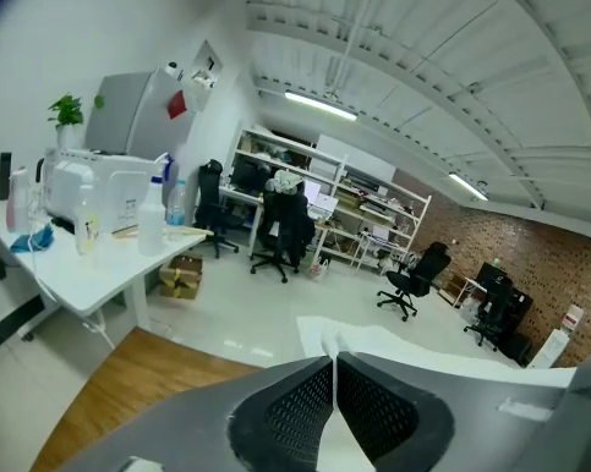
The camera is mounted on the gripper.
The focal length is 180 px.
The distance between the lens and the spot at (278,259) is 2.27 metres.
The camera sees the spot at (450,314) at a depth of 2.45 metres.
Seen from the camera, the spot at (327,130) lies at a depth of 3.49 metres.
The distance from the spot at (450,314) to the spot at (327,130) is 4.35 metres.
From the lens, the spot at (383,313) is about 2.02 metres away.
From the lens, the spot at (486,319) is about 1.66 metres away.
